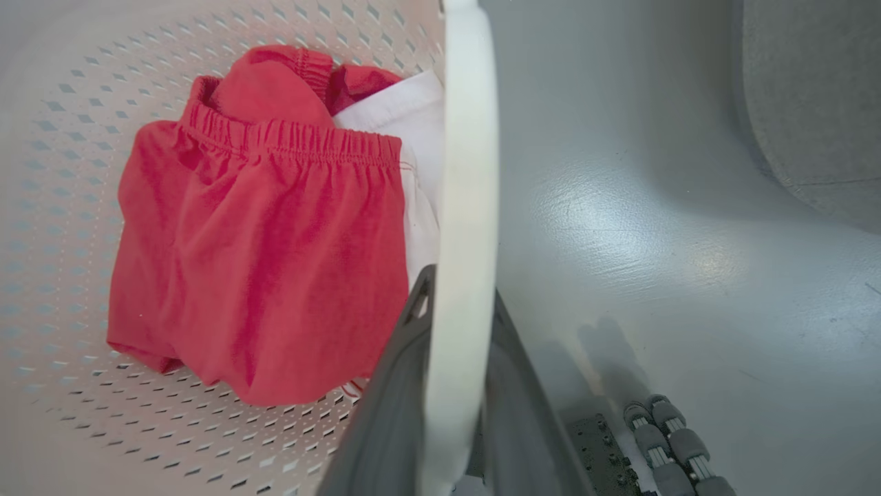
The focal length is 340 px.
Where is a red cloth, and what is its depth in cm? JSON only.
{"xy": [258, 286], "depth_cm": 16.1}
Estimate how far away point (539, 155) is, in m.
0.315
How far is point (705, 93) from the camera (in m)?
0.274
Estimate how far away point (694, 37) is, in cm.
27.3
